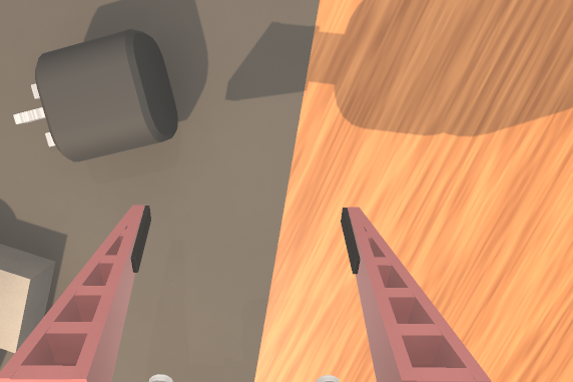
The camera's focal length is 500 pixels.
left or right for the plug @ 104,96
A) right
B) left
Answer: B)
What side-to-side motion aligns the claw with the spot at 505,128?
A) 10.9 centimeters right
B) 10.9 centimeters left
Answer: A)
Which side of the fingers is the spot at 560,211 on, and how far over?
A) 13.4 centimeters right
B) 13.4 centimeters left
Answer: A)
For this image, determine the depth of the plug @ 104,96.
A) 28.7 centimeters
B) 18.8 centimeters
Answer: B)
In this image, is the spot at 245,175 less than 10 centimeters from the tips of the fingers?
A) Yes
B) No
Answer: A)
